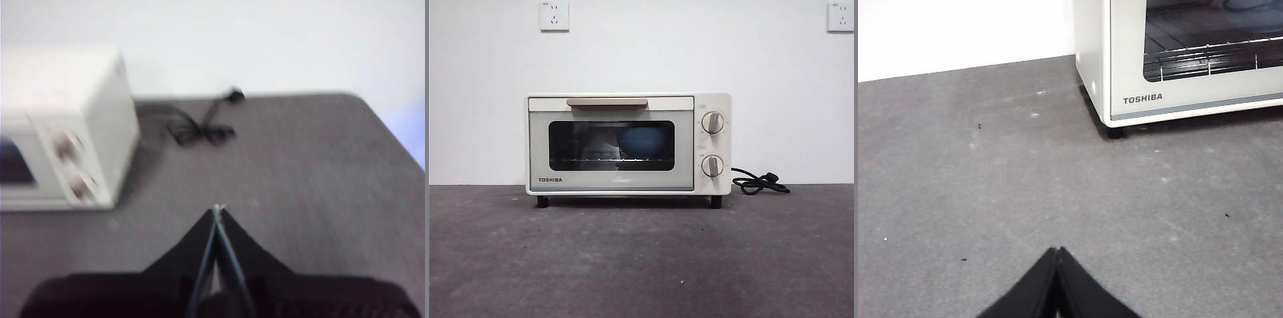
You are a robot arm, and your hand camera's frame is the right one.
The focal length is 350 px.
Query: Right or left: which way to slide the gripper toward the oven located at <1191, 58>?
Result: right
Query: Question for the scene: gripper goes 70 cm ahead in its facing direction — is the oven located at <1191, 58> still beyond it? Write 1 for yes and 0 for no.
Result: 0
